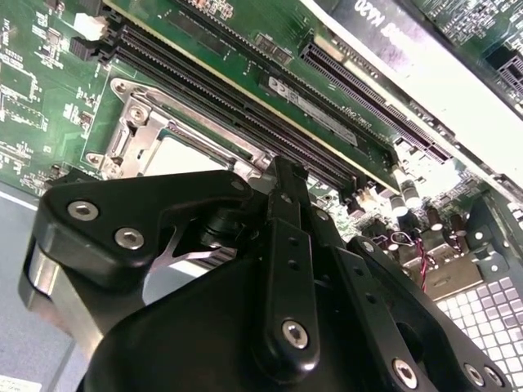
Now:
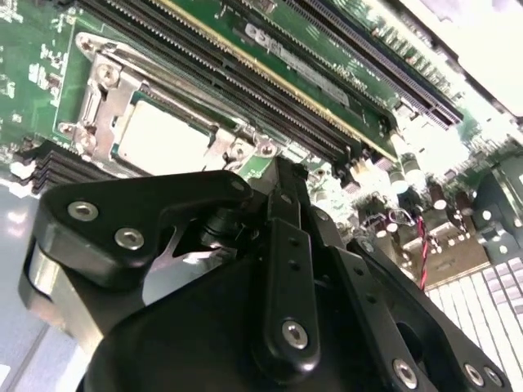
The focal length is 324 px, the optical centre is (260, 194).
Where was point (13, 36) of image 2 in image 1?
[52, 80]
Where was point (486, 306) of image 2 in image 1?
[480, 321]
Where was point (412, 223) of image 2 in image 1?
[411, 244]
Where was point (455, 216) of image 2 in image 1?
[450, 236]
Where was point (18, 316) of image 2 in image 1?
[48, 335]
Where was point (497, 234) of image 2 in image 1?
[488, 254]
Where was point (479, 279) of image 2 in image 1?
[473, 296]
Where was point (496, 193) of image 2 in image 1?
[487, 216]
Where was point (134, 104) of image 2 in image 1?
[160, 140]
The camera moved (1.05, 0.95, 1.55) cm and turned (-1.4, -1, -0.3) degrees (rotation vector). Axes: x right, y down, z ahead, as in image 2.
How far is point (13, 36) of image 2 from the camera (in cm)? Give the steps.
In image 1: (52, 80)
Lens distortion: small
With the camera's turn undone = (52, 80) rotated by (1.4, 1, 0.3) degrees = (59, 71)
Parallax in x = 59 - 13 = 46 px
Pixels from centre = 59 - 260 = -201 px
Depth = (focal length * move right - pixels from centre * move ahead) / parallax = (324 * 1.05 - (-201) * 1.55) / 46 = (340.2 - (-311.55)) / 46 = 651.75 / 46 = 14.2 cm
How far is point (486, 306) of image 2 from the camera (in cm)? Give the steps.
In image 1: (480, 321)
Lens distortion: small
With the camera's turn undone = (480, 321) rotated by (1.4, 1, 0.3) degrees = (486, 315)
Parallax in y = 315 - 306 = 9 px, too small to triangulate
Estimated depth: about 15.4 cm
